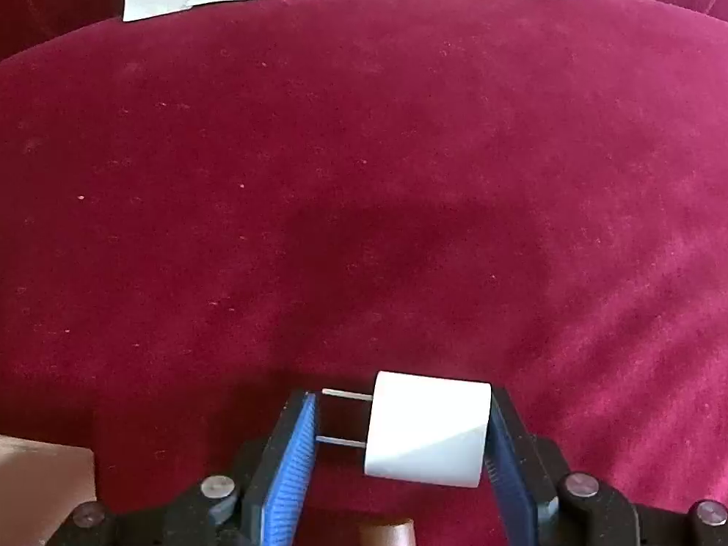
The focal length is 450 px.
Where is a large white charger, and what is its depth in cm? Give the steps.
Pixel: (427, 428)
Opposite edges: (369, 422), (485, 436)
Size in the image = √((485 - 369)² + (436 - 422)²) = 117 px
Real size ≈ 2.9 cm
Distance from the camera = focal length × real size / size in the image = 450 × 2.9 / 117 = 11.2 cm
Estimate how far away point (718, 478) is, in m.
0.123
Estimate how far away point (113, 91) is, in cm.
19.9
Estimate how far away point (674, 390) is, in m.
0.135
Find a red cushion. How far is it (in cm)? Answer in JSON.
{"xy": [630, 213], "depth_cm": 16.0}
